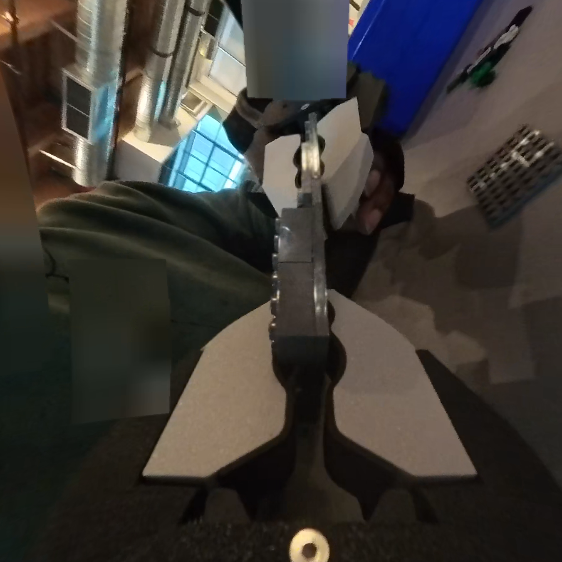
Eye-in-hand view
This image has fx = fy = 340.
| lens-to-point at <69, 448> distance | 8.8 inches |
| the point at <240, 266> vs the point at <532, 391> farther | The point at <240, 266> |
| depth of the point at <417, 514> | 2.1 inches |
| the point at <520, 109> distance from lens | 9.4 inches |
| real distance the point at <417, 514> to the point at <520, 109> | 11.3 inches |
